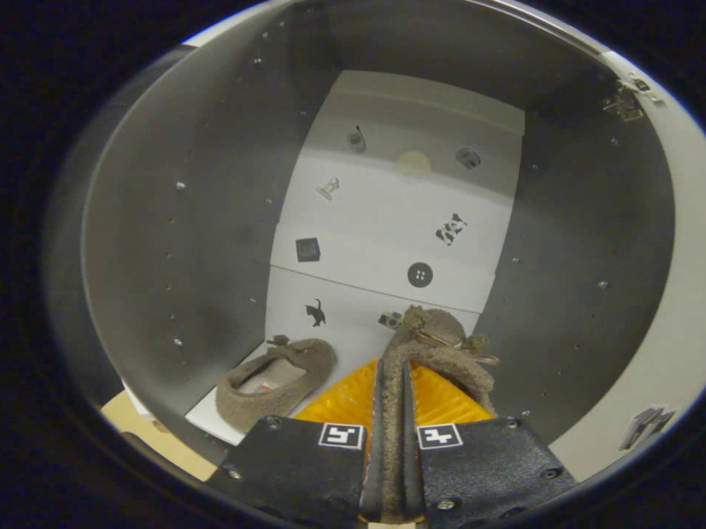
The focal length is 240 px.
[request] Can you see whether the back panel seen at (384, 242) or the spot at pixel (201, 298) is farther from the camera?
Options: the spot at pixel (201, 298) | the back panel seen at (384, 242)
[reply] the back panel seen at (384, 242)
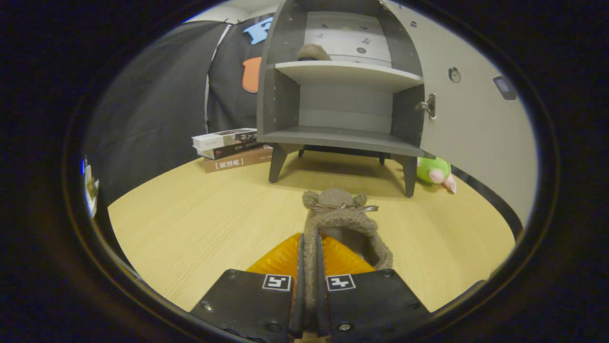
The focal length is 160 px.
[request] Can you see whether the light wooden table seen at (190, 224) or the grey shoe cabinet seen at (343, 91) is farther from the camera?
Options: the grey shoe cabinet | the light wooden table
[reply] the grey shoe cabinet
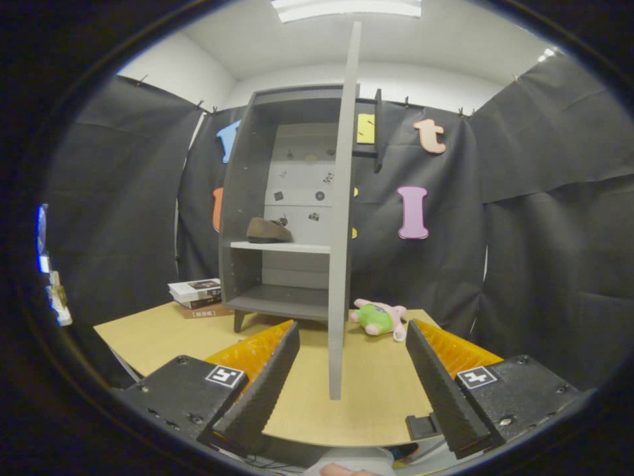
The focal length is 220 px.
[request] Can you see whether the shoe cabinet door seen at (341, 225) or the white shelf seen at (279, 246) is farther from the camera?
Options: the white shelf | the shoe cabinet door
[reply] the white shelf
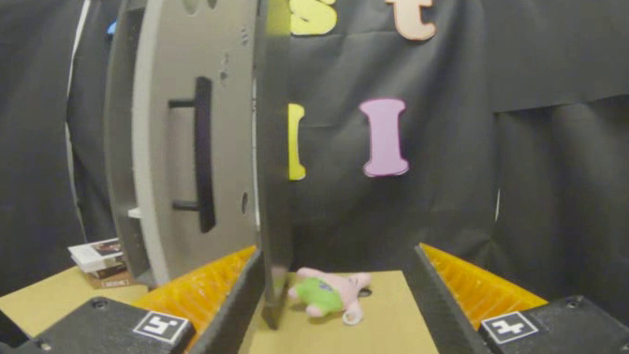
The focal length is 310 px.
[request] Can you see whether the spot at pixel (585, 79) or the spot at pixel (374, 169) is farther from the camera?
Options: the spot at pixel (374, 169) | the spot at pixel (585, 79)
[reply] the spot at pixel (374, 169)
